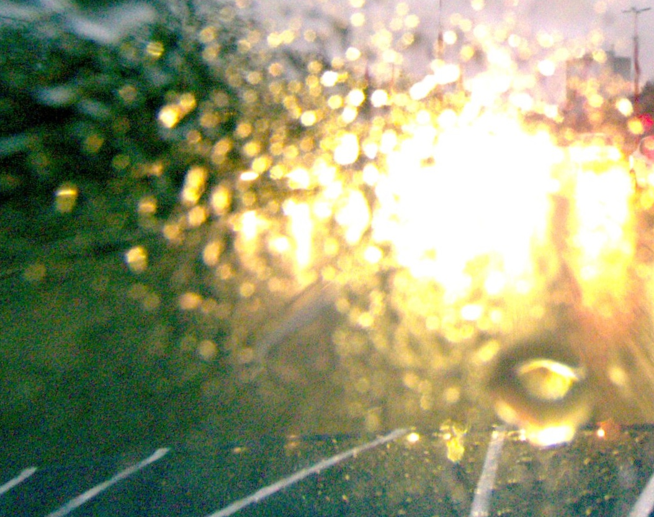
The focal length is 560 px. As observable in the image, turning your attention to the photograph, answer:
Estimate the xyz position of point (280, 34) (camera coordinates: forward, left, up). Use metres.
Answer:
(34.19, 2.79, 13.20)

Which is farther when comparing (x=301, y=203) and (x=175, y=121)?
(x=175, y=121)

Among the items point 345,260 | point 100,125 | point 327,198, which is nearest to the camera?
point 345,260

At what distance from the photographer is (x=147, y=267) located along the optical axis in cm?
919

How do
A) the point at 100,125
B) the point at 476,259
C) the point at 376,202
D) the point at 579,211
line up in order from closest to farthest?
1. the point at 476,259
2. the point at 579,211
3. the point at 376,202
4. the point at 100,125

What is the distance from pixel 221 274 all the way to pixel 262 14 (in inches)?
1031

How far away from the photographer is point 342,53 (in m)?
74.1

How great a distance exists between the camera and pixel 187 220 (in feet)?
46.7

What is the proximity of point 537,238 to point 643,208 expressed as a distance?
4.18 metres

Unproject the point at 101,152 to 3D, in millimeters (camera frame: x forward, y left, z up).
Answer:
(21415, 7049, 3655)

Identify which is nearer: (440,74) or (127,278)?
(127,278)

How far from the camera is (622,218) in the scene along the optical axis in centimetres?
990

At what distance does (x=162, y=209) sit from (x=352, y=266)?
9.00 meters

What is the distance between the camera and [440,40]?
40.3 m

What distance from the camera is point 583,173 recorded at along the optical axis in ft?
77.0

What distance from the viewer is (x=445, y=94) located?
4112 centimetres

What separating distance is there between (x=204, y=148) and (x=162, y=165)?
6.60 metres

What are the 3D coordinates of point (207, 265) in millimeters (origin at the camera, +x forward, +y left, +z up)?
(9029, 1536, -32)

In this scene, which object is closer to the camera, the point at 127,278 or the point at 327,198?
the point at 127,278

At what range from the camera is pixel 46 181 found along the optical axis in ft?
58.4

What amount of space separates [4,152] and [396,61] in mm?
49352

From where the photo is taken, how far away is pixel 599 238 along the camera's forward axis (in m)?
8.35

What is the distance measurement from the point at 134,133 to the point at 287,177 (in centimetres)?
950
